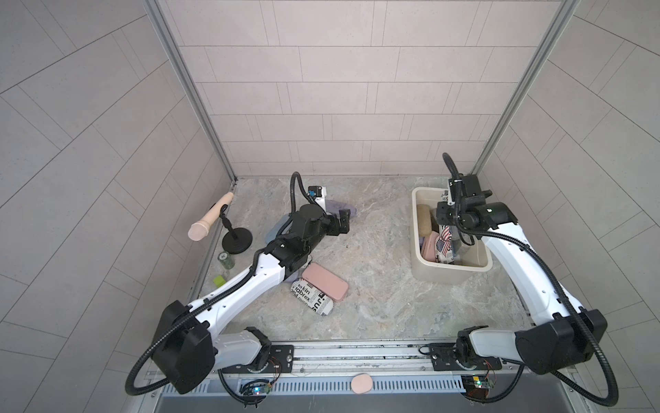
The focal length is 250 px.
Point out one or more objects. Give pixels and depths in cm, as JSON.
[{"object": "newspaper case front", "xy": [321, 304], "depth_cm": 81.3}, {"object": "green small object", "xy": [227, 261], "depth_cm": 87.5}, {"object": "black microphone stand", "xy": [234, 242], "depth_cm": 96.5}]
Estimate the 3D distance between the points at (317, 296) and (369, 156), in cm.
65.7
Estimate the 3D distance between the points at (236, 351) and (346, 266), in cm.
46.5
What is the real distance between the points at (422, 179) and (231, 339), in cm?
100.0
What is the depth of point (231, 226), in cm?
91.5
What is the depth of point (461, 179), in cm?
58.7
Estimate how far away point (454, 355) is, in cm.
73.8
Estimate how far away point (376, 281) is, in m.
0.898
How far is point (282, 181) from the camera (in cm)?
121.0
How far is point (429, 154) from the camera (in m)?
1.175
